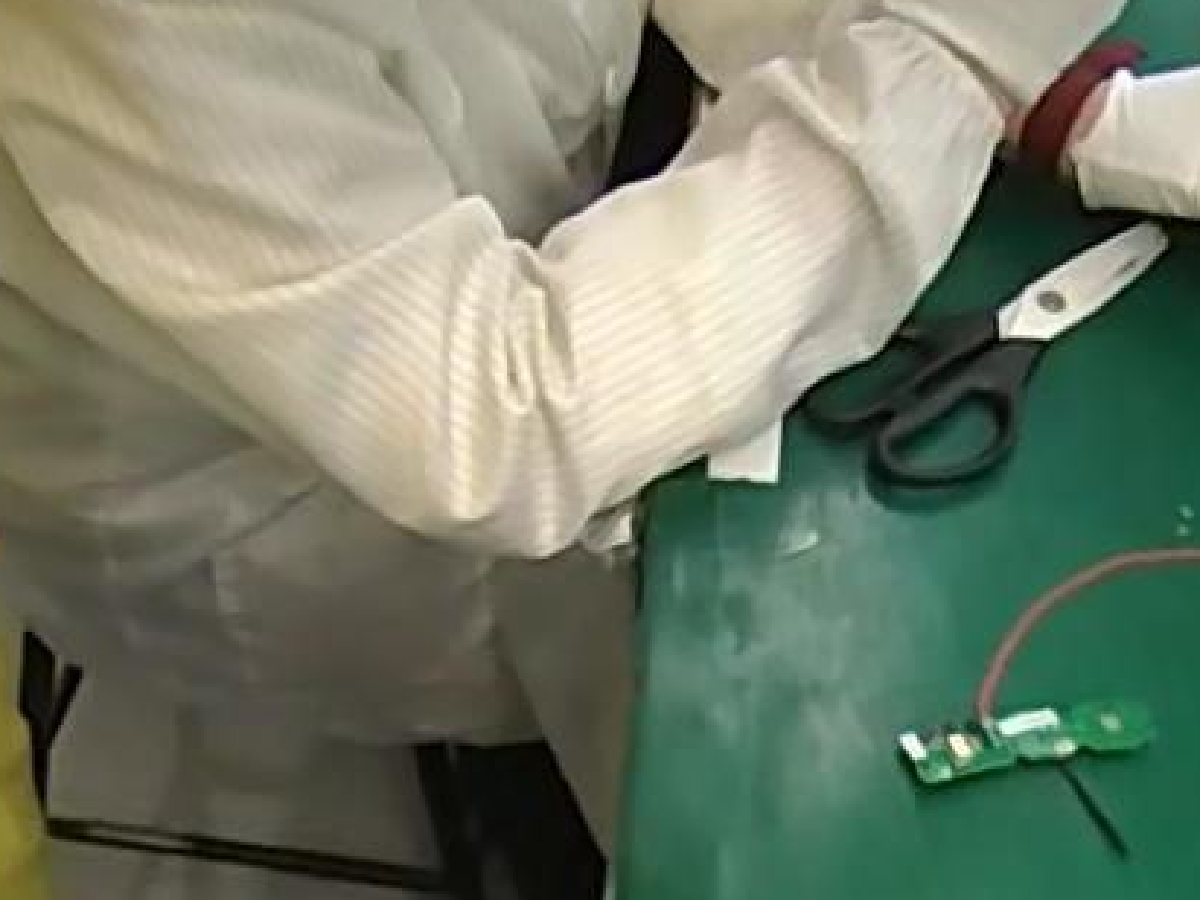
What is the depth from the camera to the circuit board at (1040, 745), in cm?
52.2
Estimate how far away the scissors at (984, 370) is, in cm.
64.7
